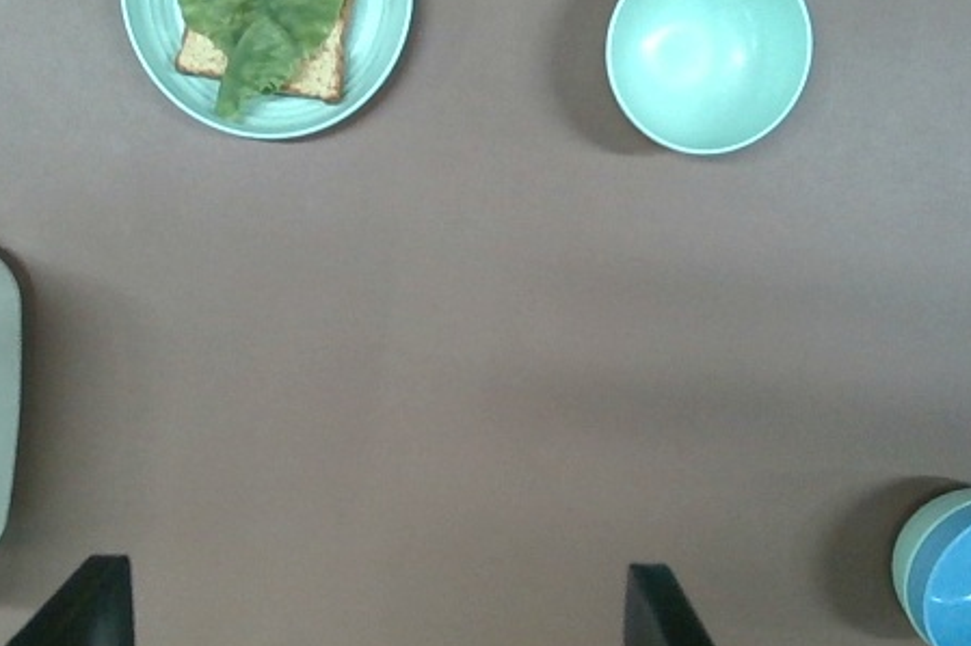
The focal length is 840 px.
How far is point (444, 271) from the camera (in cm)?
62.4
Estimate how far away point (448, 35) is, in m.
0.60
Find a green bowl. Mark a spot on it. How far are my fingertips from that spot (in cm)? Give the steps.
Where the fingertips would meet: pixel (380, 608), depth: about 16.4 cm
Green bowl: pixel (708, 55), depth: about 58.9 cm
Ahead = object depth - fingertip depth = 58.9 - 16.4 = 42.5 cm
Right of the fingertips: about 20.4 cm
Down from the fingertips: about -23.0 cm
Distance = sqrt(ahead^2 + right^2 + down^2) = sqrt(42.5^2 + 20.4^2 + (-23.0)^2) = 52.5 cm
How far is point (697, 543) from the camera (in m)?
0.66
